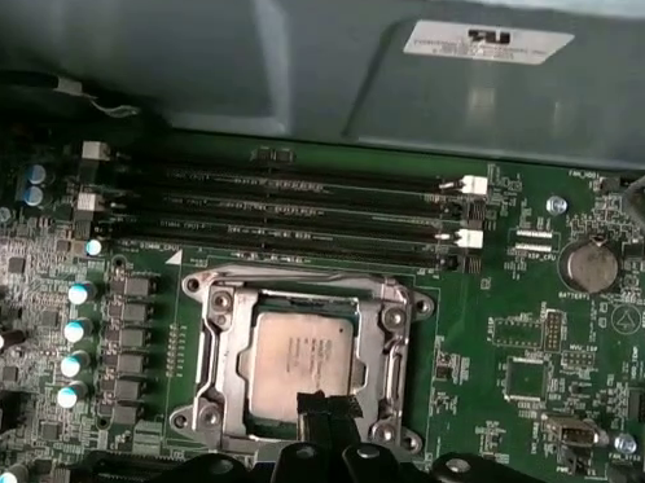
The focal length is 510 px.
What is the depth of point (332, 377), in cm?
20.2
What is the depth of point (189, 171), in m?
0.213
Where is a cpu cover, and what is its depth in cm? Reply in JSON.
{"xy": [222, 347], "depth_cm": 20.5}
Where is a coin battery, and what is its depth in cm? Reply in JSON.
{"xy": [593, 267], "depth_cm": 20.4}
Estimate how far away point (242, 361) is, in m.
0.204
